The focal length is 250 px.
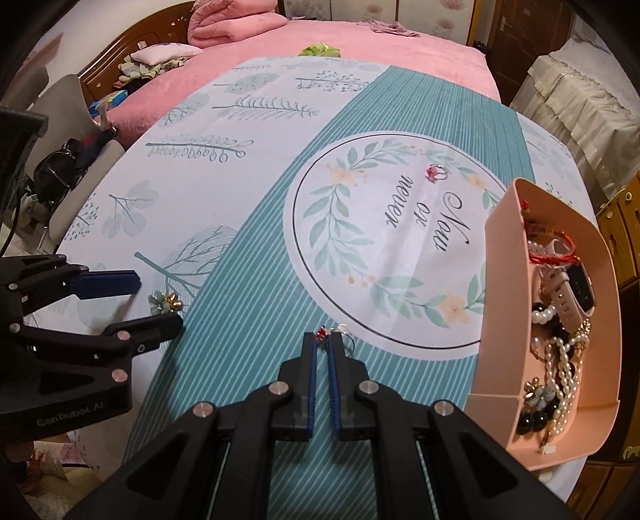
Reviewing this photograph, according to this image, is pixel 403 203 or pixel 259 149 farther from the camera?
pixel 259 149

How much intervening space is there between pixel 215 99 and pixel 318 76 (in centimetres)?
15.8

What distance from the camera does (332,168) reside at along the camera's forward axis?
0.606ft

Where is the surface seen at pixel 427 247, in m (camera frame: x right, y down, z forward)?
(0.071, -0.019, 0.152)

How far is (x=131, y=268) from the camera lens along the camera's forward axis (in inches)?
6.36

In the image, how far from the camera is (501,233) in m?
0.128

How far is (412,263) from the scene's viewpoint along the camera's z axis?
0.148 m

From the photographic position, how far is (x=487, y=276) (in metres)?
0.139

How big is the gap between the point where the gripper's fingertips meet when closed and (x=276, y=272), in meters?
0.053

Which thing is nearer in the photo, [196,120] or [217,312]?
[217,312]

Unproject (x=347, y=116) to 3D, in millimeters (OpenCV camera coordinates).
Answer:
(28, -167, 218)

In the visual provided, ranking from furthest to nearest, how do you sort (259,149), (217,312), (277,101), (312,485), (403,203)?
(277,101) > (259,149) > (403,203) > (217,312) > (312,485)

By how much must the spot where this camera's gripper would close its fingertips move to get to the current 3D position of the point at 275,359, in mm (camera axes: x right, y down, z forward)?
(-26, 10, 1)

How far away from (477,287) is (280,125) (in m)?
0.233

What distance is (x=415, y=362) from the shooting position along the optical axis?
0.409ft

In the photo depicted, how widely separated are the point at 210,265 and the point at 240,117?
196mm

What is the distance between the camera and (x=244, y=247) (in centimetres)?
16.0

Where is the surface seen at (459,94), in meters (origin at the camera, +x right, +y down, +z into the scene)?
(0.212, -0.278, 0.252)

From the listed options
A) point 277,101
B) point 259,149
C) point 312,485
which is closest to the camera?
point 312,485

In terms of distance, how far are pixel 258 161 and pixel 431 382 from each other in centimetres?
21.3

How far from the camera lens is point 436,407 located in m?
0.066

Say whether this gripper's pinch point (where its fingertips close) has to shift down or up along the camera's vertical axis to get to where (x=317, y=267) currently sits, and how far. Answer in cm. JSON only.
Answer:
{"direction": "up", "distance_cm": 4.2}

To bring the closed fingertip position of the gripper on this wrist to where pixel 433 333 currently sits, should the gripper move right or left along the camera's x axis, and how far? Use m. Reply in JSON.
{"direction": "right", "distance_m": 0.065}

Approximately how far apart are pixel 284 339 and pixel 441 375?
93 mm

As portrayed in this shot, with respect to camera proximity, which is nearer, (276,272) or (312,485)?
(312,485)

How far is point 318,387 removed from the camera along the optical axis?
123 mm

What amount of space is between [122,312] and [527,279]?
10.63 inches
